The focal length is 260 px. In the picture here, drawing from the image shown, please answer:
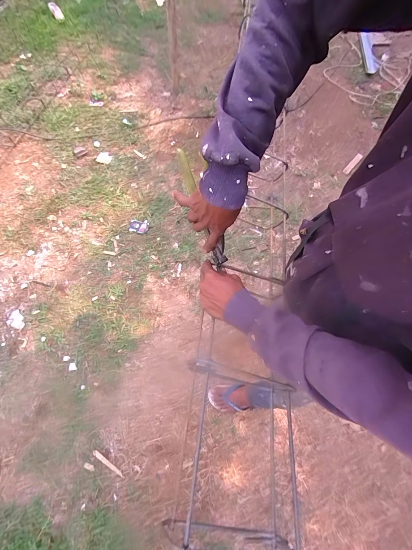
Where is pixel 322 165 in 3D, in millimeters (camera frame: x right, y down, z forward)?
(826, -786, 1883)

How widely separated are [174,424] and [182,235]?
0.947 metres

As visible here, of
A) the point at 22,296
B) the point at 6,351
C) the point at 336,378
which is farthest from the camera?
the point at 22,296

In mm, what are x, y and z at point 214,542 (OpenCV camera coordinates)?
(25, 889, 896)

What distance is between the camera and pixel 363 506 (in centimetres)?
104.0

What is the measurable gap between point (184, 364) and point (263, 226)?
0.923 metres

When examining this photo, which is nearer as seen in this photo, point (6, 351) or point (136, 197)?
point (6, 351)

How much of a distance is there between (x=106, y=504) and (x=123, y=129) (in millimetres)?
2165

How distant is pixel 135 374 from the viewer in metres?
1.130

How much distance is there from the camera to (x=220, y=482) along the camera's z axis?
99.3 centimetres

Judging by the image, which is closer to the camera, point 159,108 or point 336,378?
point 336,378

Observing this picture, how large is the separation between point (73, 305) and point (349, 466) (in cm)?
138.5

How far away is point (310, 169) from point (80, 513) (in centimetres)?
219.7

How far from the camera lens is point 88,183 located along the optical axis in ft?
5.323

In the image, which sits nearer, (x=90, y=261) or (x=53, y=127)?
(x=90, y=261)

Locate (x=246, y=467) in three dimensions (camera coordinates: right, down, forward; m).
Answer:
(0.152, 0.735, 1.028)

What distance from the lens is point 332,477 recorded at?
1.059 metres

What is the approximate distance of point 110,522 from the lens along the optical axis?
35.89 inches

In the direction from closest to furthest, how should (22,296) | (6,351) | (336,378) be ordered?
(336,378), (6,351), (22,296)

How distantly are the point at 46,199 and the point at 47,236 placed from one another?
0.911ft

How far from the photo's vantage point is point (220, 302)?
0.455 m

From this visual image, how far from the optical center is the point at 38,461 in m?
0.988

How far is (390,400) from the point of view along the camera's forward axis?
27.7cm
